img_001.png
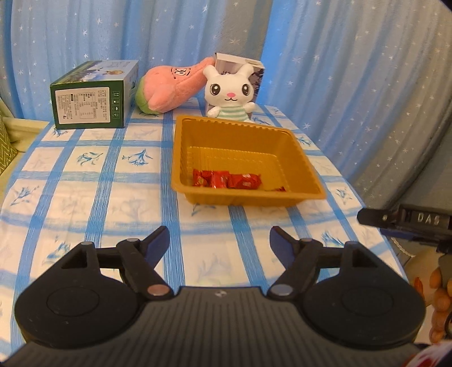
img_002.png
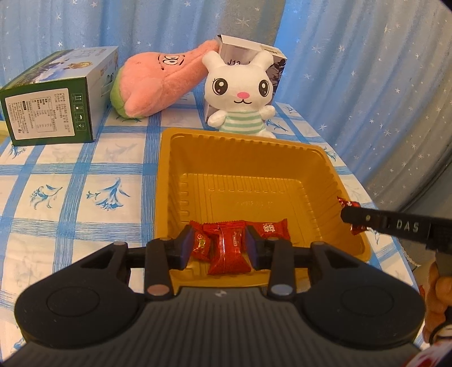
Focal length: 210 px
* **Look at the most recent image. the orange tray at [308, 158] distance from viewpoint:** 34.3 cm
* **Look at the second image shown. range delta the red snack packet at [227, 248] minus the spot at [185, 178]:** -9.0 cm
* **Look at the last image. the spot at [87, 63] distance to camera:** 29.0 cm
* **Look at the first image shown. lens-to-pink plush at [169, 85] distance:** 50.2 cm
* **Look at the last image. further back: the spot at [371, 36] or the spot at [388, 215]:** The spot at [371, 36]
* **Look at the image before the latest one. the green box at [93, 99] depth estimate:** 40.7 cm
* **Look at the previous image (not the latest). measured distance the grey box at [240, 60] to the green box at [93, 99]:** 39.1 cm
